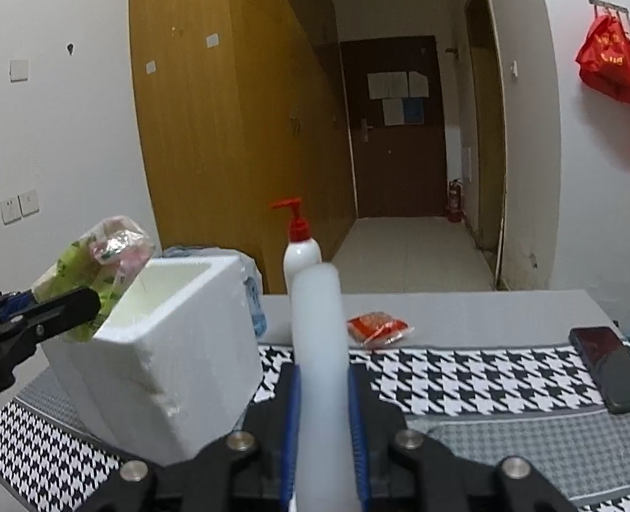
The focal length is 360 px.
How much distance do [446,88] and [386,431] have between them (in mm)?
3949

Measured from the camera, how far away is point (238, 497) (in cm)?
6.2

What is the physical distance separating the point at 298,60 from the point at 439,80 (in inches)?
74.95

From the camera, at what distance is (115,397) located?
0.845 feet

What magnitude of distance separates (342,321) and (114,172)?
1.639 metres

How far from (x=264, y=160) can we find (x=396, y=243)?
176.7 centimetres

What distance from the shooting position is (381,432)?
0.083 m

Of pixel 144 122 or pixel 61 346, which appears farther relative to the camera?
pixel 144 122

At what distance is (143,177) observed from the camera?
1.620 meters

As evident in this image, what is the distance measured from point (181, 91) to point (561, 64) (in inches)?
62.34

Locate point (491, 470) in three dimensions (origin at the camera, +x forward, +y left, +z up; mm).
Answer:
(64, -42, -50)

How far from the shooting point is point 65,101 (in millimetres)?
1089

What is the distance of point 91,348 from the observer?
0.240 m

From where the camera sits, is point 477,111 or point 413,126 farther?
point 413,126

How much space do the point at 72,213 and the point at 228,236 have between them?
0.740 m

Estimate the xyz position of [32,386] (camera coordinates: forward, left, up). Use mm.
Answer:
(419, 478, -207)

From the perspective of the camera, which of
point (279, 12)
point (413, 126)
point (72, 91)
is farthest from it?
point (413, 126)

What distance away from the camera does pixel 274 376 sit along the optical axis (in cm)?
42.4

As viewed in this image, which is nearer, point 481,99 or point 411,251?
point 481,99

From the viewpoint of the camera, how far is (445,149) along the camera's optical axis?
138.84 inches

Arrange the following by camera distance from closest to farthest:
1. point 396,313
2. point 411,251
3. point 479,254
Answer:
point 396,313 → point 479,254 → point 411,251

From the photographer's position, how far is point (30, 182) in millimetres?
977

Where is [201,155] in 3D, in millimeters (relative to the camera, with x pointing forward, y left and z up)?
(1520, 522, 466)
